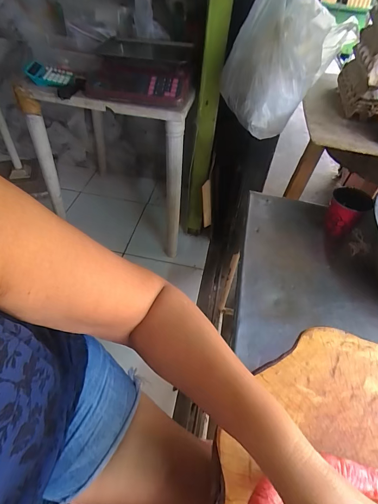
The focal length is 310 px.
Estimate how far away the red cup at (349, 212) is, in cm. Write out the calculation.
Edge pixels: (340, 187), (340, 237)
Actual size ≈ 10.8 cm
Size in pixels = 237 − 187 = 50 px
Depth = focal length × actual size / size in pixels = 310 × 10.8 / 50 = 67.0 cm
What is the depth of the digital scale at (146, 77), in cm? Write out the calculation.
Edge pixels: (87, 75), (193, 85)
Actual size ≈ 36.7 cm
Size in pixels = √((193 − 87)² + (85 − 75)²) = 106 px
Depth = focal length × actual size / size in pixels = 310 × 36.7 / 106 = 107.3 cm
